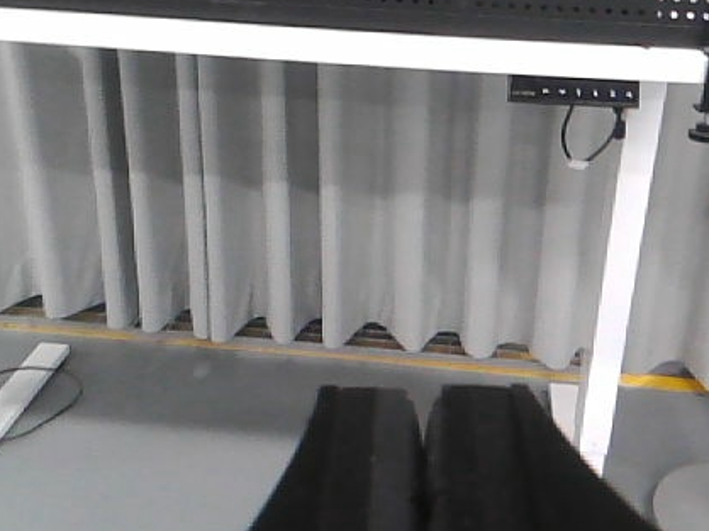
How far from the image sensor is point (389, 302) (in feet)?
5.903

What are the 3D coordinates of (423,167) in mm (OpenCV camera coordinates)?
(132, -190, 1606)

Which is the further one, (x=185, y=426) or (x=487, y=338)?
(x=487, y=338)

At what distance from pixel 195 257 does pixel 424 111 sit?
22.16 inches

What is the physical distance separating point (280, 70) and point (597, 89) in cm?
85.2

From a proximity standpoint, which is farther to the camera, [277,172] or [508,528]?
[277,172]

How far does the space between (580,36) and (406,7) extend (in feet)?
0.581

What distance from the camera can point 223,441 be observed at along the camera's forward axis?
5.179 ft

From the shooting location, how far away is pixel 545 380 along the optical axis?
173.8cm

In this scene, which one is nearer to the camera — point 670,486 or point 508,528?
point 508,528

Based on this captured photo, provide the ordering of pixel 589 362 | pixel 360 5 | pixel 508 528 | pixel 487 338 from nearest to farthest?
pixel 508 528 → pixel 360 5 → pixel 589 362 → pixel 487 338

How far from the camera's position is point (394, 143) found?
1.603 meters

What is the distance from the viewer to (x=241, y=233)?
1753mm

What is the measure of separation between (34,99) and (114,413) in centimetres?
63.0

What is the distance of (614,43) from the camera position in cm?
81.1

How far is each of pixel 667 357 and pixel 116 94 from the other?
124.4 cm

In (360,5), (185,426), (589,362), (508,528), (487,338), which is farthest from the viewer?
(487,338)

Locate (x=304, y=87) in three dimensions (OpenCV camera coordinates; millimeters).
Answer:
(-94, -337, 1580)

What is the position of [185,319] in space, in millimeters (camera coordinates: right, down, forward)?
(-371, 119, 1905)

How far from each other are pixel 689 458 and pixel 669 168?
546 mm

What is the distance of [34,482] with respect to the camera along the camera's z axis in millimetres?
1492

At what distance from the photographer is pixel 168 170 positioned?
1.703 metres

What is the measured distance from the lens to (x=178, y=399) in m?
1.693
